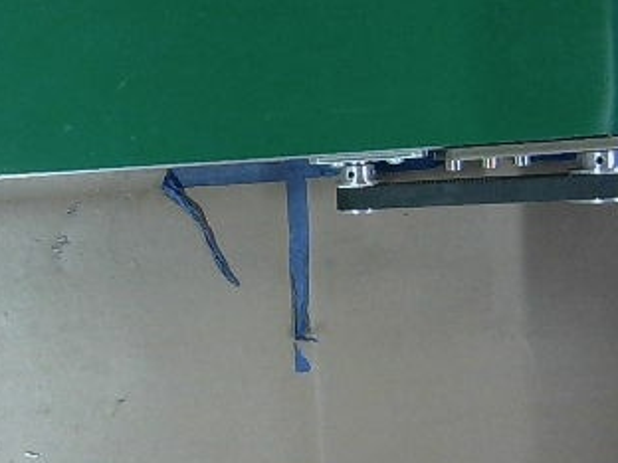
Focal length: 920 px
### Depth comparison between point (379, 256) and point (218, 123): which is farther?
point (379, 256)

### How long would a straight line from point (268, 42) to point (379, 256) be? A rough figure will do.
approximately 134 millimeters

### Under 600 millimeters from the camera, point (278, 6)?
yes

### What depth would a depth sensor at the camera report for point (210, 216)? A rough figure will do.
approximately 455 millimeters

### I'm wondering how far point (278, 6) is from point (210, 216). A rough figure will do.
approximately 120 millimeters

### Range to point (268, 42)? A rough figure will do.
approximately 379 millimeters

